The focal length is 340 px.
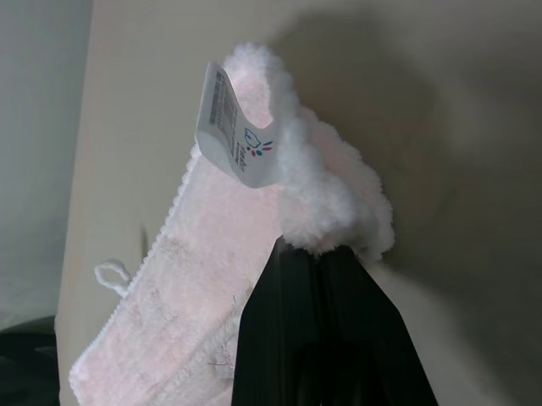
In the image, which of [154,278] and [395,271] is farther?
[154,278]

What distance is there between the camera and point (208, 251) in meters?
0.146

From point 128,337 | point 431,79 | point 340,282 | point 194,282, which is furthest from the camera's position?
point 128,337

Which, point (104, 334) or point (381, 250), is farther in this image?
point (104, 334)

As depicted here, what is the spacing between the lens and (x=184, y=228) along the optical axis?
6.32 inches

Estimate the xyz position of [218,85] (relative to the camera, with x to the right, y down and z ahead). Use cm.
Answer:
(-1.2, -3.1, 8.7)

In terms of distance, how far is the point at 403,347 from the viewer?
6.0cm

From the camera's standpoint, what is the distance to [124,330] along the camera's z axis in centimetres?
23.3

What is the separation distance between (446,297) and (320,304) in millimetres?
44

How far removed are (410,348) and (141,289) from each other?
0.181 meters

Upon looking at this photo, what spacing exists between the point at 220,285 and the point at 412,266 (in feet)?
0.253

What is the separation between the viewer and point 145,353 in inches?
8.09

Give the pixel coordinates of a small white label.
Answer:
[238,135]

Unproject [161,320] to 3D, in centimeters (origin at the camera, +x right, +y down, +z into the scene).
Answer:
(-5.9, 6.6, 18.5)

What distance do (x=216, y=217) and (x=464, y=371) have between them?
0.319ft

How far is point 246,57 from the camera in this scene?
4.76 inches

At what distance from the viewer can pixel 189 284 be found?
0.161m

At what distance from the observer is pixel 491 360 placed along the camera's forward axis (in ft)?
0.269
